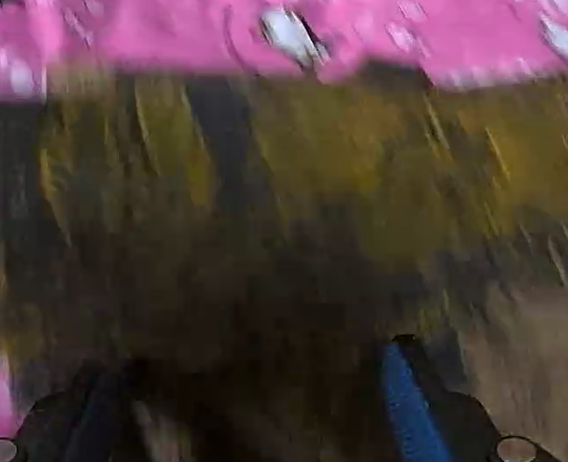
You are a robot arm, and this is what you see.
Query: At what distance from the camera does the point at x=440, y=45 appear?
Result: roughly 28.5 cm
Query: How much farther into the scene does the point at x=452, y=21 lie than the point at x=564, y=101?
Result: roughly 4.3 cm
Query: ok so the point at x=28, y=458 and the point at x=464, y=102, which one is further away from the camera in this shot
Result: the point at x=464, y=102
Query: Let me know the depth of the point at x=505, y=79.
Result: roughly 26.6 cm
